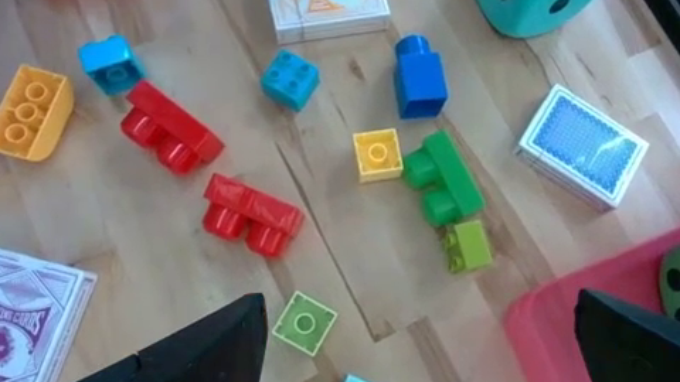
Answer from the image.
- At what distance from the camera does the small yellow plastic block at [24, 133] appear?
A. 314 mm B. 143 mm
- A. 314 mm
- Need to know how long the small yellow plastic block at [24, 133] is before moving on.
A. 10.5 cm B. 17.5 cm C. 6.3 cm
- C. 6.3 cm
